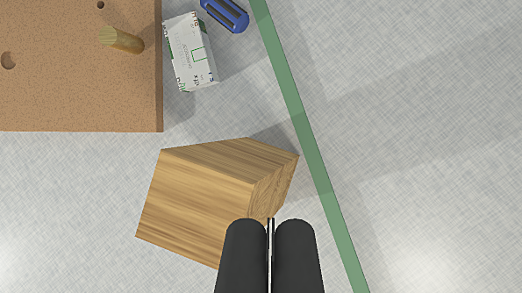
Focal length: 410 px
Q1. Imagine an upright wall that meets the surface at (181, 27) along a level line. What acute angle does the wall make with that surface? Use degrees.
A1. 90

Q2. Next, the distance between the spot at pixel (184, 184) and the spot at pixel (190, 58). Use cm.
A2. 17.7

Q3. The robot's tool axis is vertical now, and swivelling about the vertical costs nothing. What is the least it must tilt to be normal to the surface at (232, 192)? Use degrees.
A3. 0

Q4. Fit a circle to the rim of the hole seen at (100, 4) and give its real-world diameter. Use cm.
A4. 0.7

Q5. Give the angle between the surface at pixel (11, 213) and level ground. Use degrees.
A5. 0

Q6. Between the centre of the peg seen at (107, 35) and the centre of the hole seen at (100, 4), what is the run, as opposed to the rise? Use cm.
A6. 5.0

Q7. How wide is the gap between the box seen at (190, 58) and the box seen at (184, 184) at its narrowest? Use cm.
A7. 5.3

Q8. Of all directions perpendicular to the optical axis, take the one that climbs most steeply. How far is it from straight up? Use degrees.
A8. 77

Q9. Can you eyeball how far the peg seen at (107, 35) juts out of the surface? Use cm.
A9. 4.2

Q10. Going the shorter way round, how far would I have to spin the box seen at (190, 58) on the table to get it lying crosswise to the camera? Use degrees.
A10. 75

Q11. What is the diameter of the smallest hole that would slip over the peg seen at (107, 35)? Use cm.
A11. 1.6

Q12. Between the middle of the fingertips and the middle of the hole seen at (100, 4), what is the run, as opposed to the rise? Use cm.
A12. 24.1

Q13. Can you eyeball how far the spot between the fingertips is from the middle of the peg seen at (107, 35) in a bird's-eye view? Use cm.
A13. 19.3

